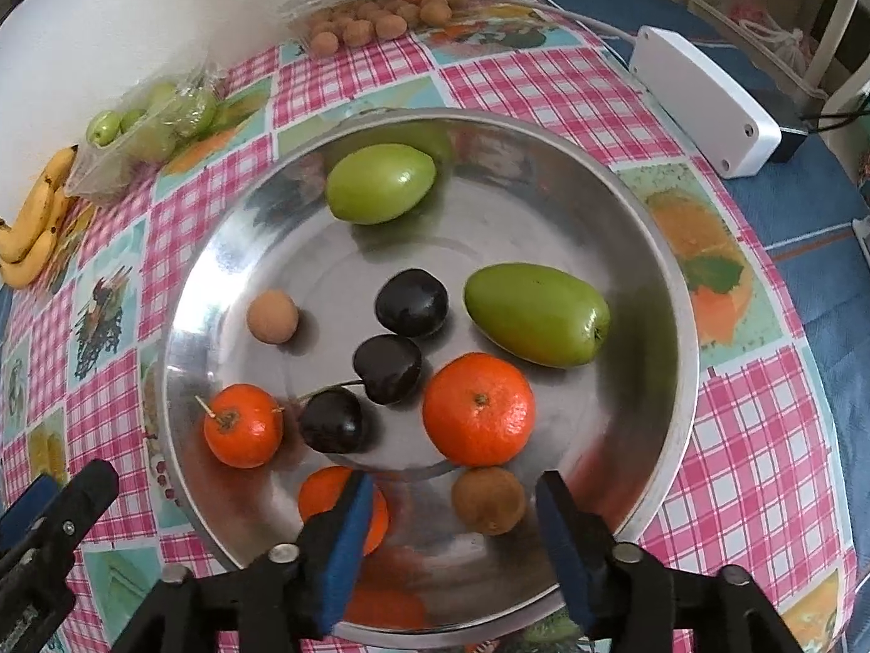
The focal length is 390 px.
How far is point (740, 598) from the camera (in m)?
0.053
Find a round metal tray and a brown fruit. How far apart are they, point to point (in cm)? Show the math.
Round metal tray: at (514, 194), depth: about 16.8 cm
Brown fruit: at (486, 498), depth: about 13.0 cm
Difference in the image plane: about 13.2 cm
Depth difference = 16.8 - 13.0 = 3.8 cm
Straight-line distance = sqrt(difference in the image plane^2 + depth difference^2) = sqrt(13.2^2 + 3.8^2) = 13.7 cm
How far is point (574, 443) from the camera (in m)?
0.146
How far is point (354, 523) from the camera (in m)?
0.091
